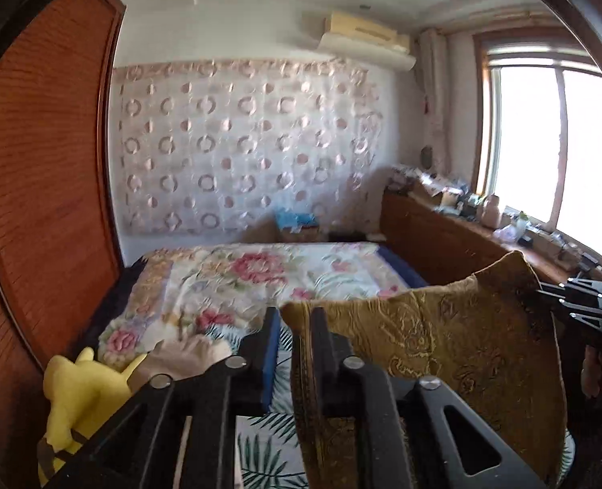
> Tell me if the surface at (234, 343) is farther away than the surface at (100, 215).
No.
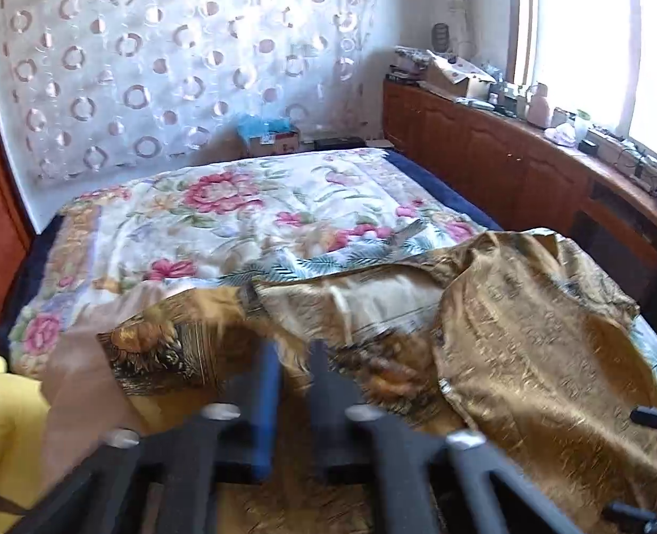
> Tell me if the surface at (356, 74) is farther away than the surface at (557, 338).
Yes.
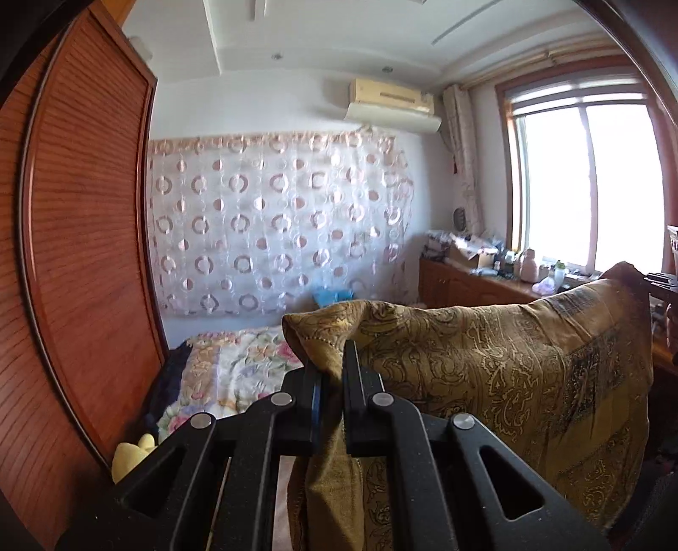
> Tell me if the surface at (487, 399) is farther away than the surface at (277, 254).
No.
